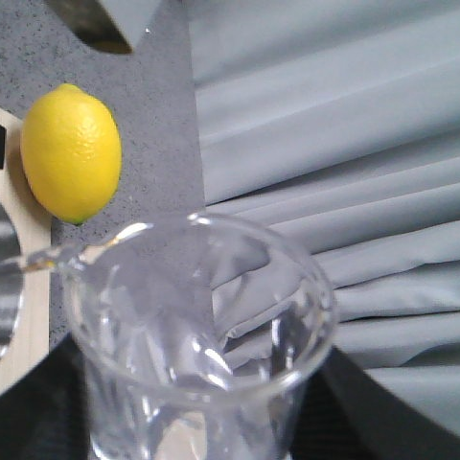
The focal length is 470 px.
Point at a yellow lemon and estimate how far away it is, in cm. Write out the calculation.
Location: (71, 152)
Edge pixels: (37, 100), (106, 204)
Size in the image = √((106 − 37)² + (204 − 100)²) = 125 px
Real size ≈ 7.6 cm
Depth = focal length × real size / size in the image = 470 × 7.6 / 125 = 28.6 cm
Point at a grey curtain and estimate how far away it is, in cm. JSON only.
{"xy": [367, 144], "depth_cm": 59.0}
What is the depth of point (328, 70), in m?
0.668
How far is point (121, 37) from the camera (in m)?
0.126
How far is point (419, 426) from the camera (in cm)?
7.0
